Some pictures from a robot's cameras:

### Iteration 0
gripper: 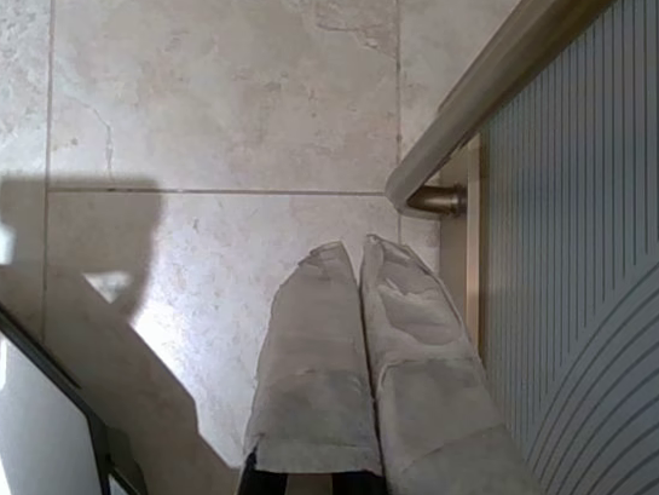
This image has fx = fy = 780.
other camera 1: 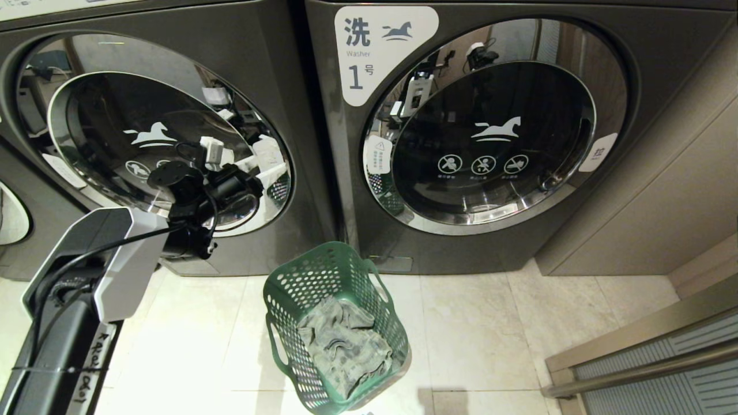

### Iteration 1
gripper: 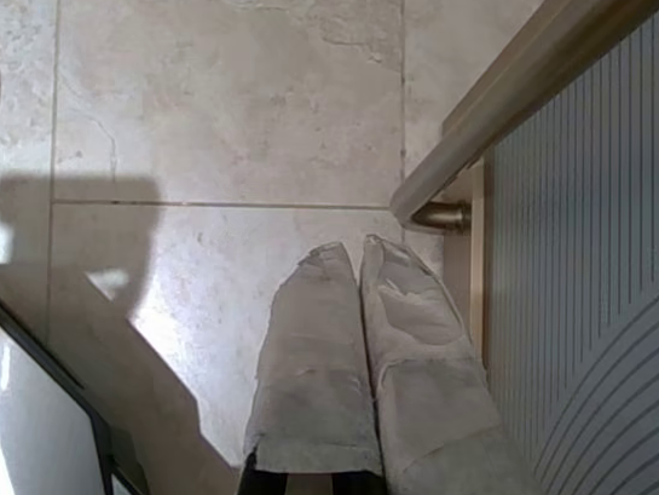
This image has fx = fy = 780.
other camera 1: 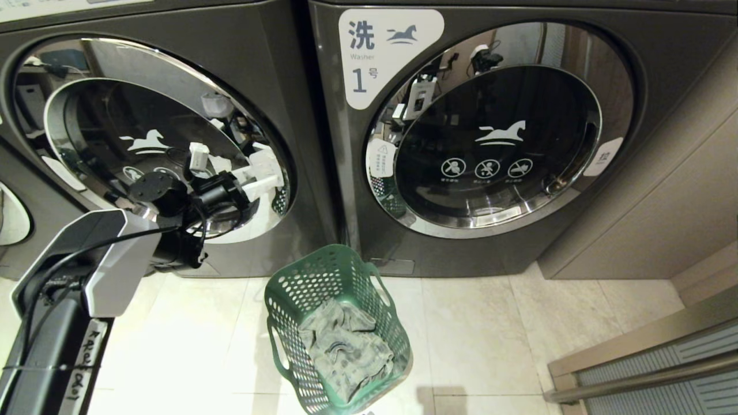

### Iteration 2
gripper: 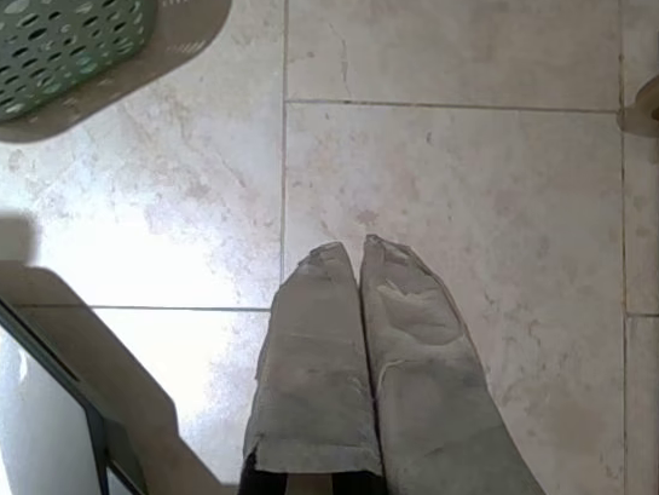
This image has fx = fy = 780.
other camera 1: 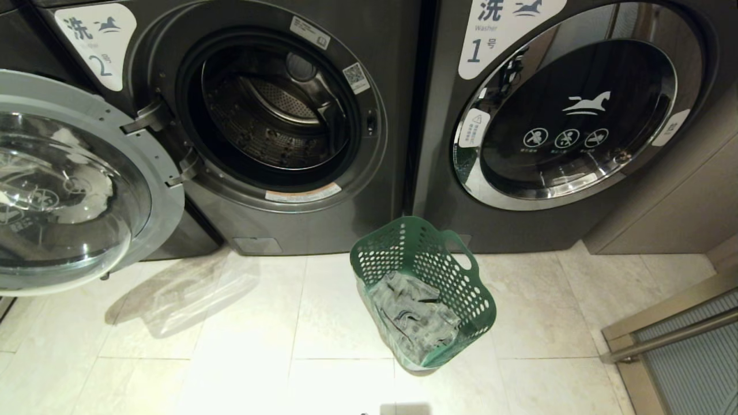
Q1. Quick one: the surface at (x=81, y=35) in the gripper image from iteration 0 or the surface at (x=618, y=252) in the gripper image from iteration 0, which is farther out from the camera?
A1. The surface at (x=81, y=35) in the gripper image from iteration 0

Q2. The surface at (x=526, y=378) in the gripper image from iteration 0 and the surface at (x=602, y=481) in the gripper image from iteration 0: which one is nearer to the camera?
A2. The surface at (x=602, y=481) in the gripper image from iteration 0

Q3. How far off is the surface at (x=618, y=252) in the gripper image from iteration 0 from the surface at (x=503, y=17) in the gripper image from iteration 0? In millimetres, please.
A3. 432 mm

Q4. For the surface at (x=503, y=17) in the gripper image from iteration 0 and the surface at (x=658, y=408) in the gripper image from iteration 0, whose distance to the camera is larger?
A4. The surface at (x=503, y=17) in the gripper image from iteration 0

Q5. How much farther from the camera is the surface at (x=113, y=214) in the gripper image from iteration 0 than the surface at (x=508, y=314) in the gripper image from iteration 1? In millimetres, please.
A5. 137 mm

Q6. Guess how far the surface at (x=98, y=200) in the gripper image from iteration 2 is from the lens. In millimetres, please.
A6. 715 mm

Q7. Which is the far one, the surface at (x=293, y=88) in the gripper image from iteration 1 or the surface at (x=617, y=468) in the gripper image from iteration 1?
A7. The surface at (x=293, y=88) in the gripper image from iteration 1

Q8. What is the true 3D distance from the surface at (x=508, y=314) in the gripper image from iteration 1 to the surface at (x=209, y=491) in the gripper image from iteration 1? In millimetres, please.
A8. 323 mm

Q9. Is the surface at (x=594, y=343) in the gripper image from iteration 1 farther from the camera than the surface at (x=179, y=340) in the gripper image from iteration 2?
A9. No

